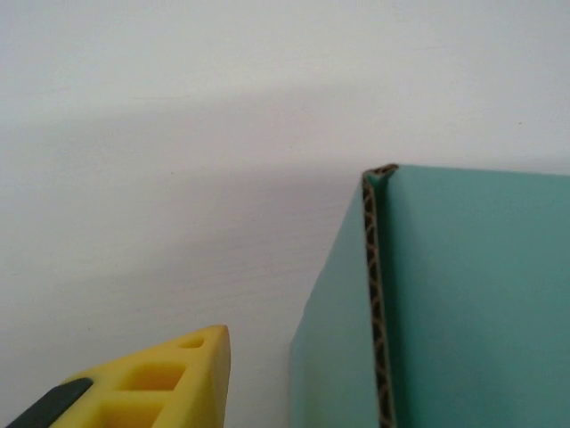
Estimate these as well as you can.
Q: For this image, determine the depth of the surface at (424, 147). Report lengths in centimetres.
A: 17.3 centimetres
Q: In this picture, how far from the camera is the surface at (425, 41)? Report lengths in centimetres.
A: 21.0 centimetres
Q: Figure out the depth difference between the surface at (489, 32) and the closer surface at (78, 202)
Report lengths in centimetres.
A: 7.1 centimetres
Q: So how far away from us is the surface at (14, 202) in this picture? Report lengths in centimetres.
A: 14.5 centimetres
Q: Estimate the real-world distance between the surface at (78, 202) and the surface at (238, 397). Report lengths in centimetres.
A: 10.2 centimetres
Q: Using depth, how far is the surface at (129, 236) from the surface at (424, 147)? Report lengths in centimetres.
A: 14.3 centimetres
